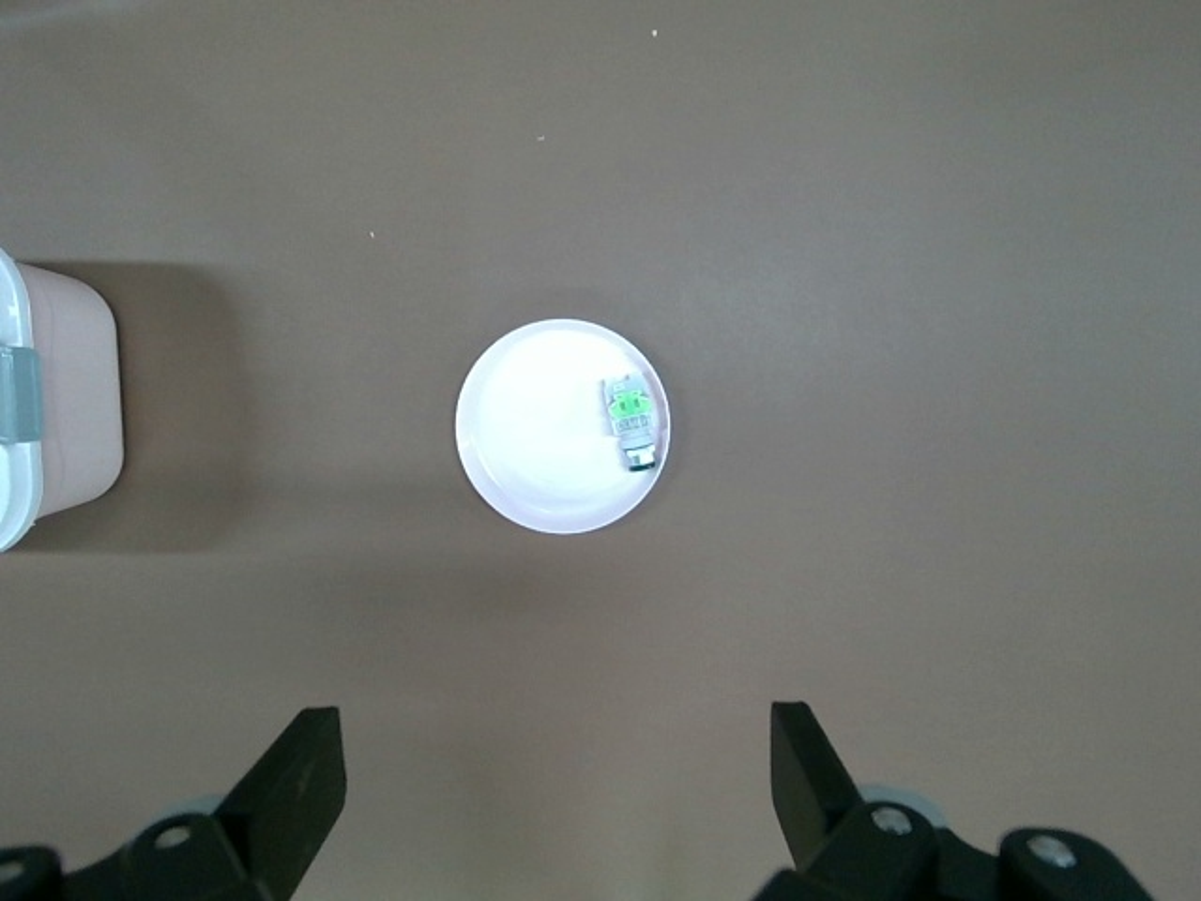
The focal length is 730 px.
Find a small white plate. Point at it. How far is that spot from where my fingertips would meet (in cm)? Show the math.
Where the fingertips would meet: pixel (557, 718), depth: about 16.4 cm
Small white plate: pixel (539, 455), depth: about 63.7 cm
Forward = object depth - fingertip depth = 63.7 - 16.4 = 47.3 cm
Right of the fingertips: about -4.6 cm
Down from the fingertips: about -5.8 cm
Straight-line distance = sqrt(forward^2 + right^2 + down^2) = sqrt(47.3^2 + (-4.6)^2 + (-5.8)^2) = 47.9 cm
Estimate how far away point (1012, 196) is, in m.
0.619
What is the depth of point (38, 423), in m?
0.498
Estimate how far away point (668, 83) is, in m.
0.612
